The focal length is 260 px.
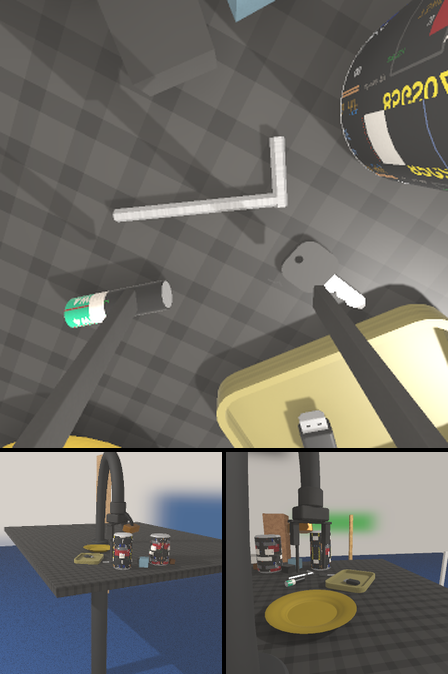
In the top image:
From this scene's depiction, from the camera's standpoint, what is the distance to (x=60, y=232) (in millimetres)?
126

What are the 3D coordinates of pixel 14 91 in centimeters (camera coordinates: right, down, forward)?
(-9.1, -5.7, 10.9)

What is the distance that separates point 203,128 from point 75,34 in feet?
0.21

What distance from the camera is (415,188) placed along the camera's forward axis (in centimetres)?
11.6

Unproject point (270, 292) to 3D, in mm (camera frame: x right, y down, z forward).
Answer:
(24, 35, 132)

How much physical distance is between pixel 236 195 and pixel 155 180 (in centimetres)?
3.8

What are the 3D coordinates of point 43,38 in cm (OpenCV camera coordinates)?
(-7.4, -7.6, 10.3)

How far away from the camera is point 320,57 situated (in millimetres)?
102

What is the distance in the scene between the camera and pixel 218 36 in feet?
0.33

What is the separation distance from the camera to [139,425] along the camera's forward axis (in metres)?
0.16

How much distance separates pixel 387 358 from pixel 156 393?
13.0cm

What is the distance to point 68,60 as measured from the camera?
0.10 meters

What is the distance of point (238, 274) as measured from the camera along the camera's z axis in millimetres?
130

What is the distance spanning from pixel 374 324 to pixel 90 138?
0.16m

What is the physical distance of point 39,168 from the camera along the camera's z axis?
0.386ft

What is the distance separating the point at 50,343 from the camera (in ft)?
0.48
